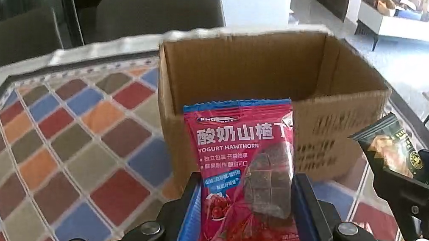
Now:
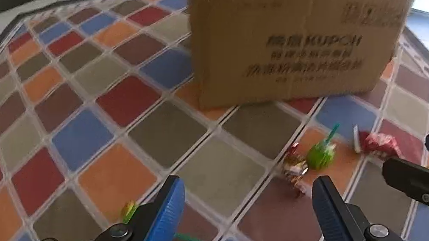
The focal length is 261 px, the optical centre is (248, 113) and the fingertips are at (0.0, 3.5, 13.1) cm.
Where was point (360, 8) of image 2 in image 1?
[331, 118]
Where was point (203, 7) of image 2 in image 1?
[176, 136]
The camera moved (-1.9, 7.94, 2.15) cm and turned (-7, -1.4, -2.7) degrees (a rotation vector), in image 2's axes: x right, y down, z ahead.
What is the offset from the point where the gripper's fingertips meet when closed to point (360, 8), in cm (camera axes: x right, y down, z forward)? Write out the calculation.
In image 1: (331, 118)
Lens distortion: too large to triangulate
Depth by eye ≈ 21.5 cm
Right of the camera ≈ 10.5 cm
Down from the camera ≈ -10.0 cm
Offset = (right, down, depth) - fingertips = (10.5, -10.0, 21.5) - (0.0, 3.5, 13.1) = (10.5, -13.5, 8.4) cm
Between the fingers? no
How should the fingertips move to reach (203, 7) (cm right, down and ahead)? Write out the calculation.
In image 1: (176, 136)
Lens distortion: too large to triangulate
Depth by eye ≈ 19.1 cm
Right of the camera ≈ -3.5 cm
Down from the camera ≈ -8.3 cm
Offset = (right, down, depth) - fingertips = (-3.5, -8.3, 19.1) - (0.0, 3.5, 13.1) = (-3.5, -11.8, 6.0) cm
Between the fingers? no
